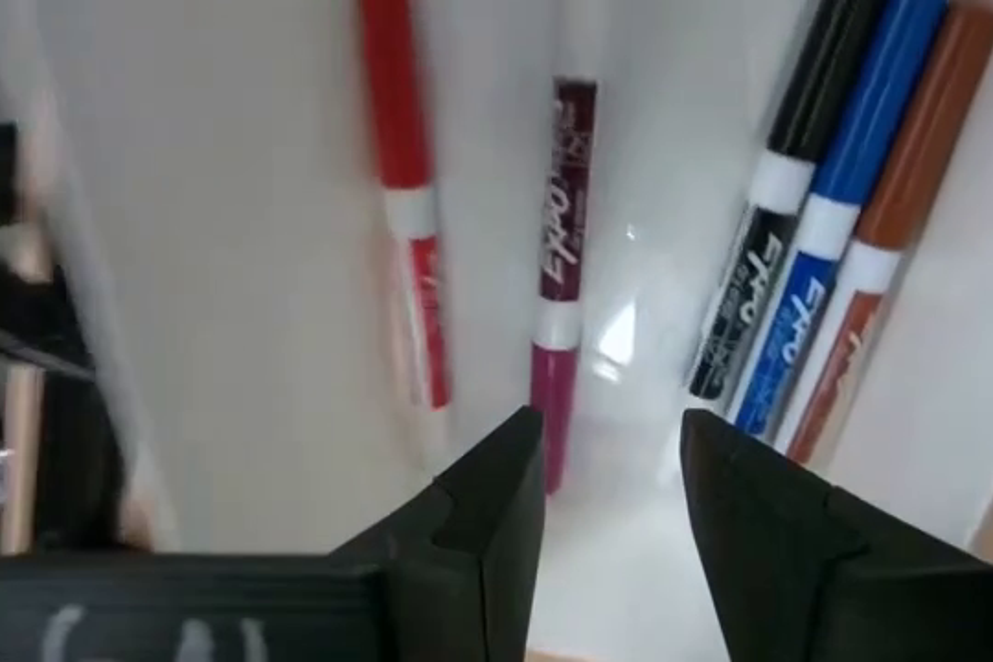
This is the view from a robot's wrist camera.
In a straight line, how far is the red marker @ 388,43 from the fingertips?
The gap from the gripper tips to the red marker @ 388,43 is around 9.3 centimeters.
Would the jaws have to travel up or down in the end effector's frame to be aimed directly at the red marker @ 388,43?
To aim directly at the red marker @ 388,43, the end effector must shift, in its own frame, up.
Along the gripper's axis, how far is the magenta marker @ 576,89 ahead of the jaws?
The approach depth from the fingertips to the magenta marker @ 576,89 is about 3.9 centimeters.
